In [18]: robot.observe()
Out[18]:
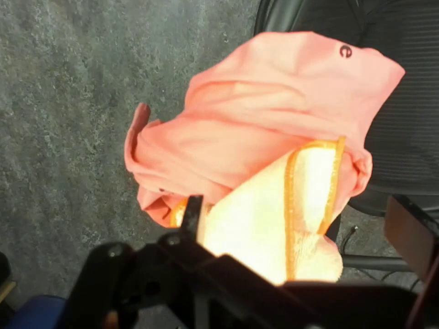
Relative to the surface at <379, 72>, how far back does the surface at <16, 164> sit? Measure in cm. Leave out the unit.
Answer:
121.3
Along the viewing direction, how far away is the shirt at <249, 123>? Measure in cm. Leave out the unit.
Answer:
23.7
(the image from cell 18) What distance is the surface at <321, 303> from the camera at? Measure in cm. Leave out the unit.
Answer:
8.7
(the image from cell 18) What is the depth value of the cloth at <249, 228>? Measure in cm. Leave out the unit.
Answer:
22.2
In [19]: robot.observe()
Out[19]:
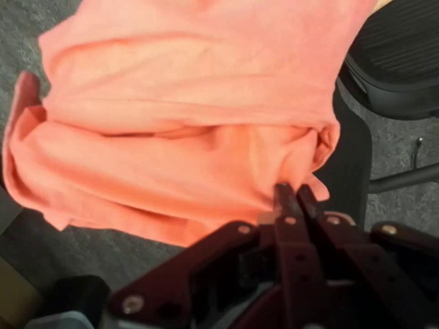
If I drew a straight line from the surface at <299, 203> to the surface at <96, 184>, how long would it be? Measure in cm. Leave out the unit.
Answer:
10.3
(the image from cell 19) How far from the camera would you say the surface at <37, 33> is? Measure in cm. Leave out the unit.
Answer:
118.7
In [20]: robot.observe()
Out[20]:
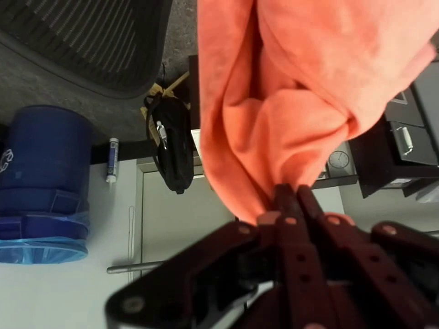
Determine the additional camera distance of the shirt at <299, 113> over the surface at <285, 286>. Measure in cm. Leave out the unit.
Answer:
6.9
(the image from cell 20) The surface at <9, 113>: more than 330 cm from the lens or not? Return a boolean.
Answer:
False
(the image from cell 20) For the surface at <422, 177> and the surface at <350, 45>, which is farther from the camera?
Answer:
surface at <422, 177>
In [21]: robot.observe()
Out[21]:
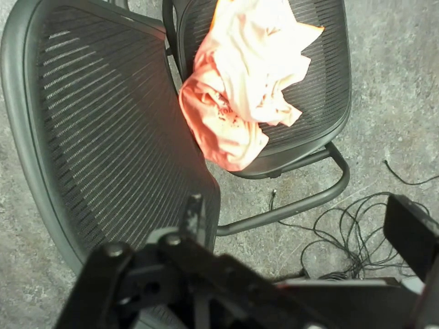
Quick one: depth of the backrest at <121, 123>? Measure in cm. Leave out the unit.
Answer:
47.2
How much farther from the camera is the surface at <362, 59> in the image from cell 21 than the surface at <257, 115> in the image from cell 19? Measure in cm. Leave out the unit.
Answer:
117.7
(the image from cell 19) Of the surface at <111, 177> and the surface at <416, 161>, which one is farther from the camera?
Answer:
surface at <416, 161>
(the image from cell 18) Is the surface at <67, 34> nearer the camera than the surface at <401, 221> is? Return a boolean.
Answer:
False
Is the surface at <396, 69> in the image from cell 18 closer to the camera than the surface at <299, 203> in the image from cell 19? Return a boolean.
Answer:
False
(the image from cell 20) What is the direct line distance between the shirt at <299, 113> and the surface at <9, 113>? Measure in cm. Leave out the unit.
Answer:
236.3
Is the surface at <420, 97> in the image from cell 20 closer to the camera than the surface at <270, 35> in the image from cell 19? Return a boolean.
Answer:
False
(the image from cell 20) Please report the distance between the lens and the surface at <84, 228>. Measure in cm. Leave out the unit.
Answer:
208.3
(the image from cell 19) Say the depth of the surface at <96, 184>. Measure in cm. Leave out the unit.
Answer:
17.5
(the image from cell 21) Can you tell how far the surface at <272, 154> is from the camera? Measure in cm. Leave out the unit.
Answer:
93.0
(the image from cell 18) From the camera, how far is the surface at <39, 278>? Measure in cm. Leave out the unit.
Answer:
185.2
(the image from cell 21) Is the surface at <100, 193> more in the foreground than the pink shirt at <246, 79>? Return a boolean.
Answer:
True
